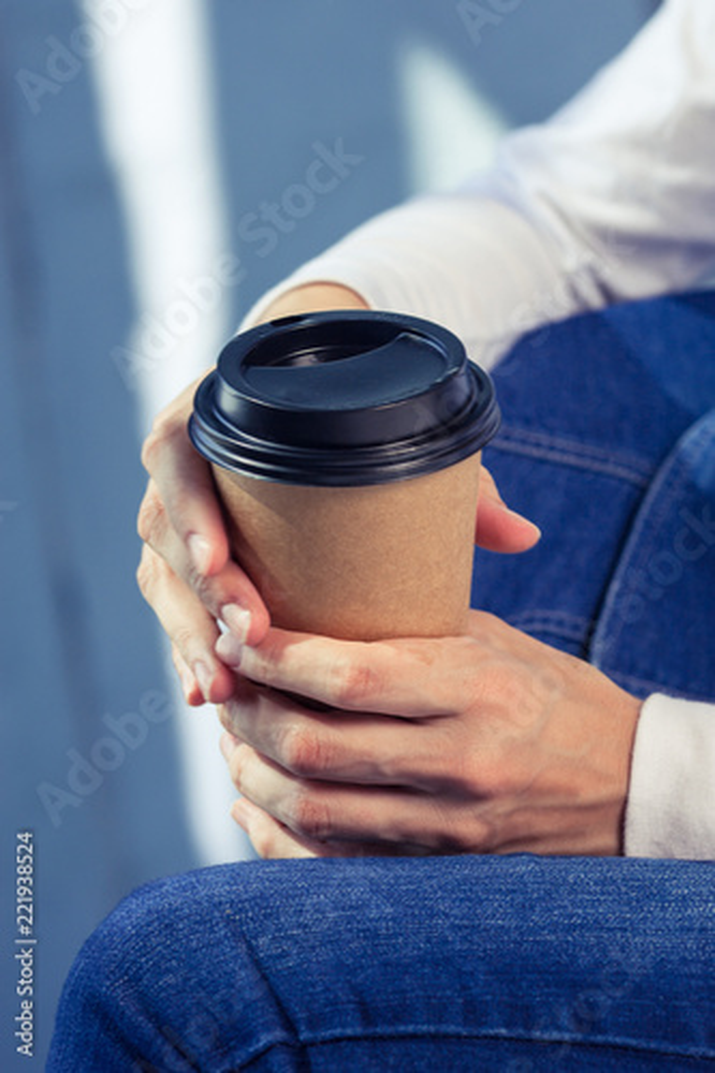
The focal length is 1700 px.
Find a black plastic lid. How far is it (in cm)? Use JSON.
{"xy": [342, 400], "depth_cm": 49.1}
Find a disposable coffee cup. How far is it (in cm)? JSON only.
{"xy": [348, 471], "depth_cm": 48.3}
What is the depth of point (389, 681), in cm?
52.1
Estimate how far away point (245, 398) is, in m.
0.49
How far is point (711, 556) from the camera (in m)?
0.73
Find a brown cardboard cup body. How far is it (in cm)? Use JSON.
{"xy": [359, 552], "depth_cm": 50.5}
